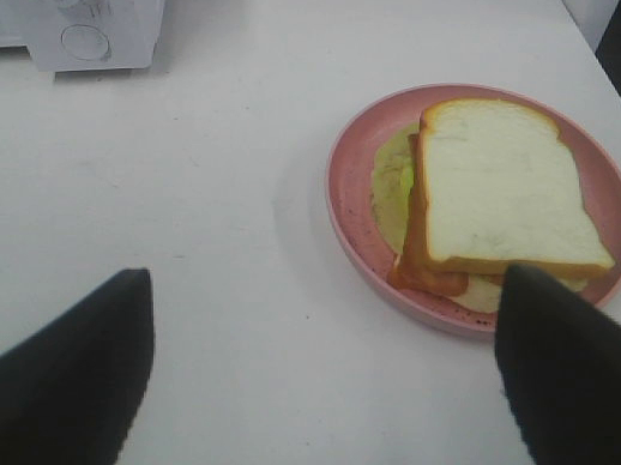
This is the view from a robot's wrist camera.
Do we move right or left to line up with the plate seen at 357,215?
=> right
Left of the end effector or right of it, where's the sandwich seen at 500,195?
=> right
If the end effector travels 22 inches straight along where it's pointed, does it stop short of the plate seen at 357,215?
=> nope
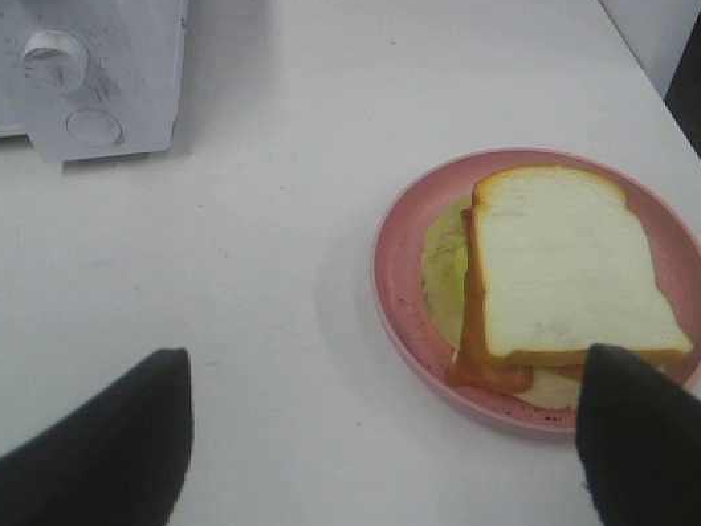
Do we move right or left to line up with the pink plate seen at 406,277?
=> right
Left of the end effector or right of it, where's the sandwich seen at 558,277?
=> right
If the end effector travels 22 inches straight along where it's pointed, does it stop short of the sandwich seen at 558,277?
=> nope
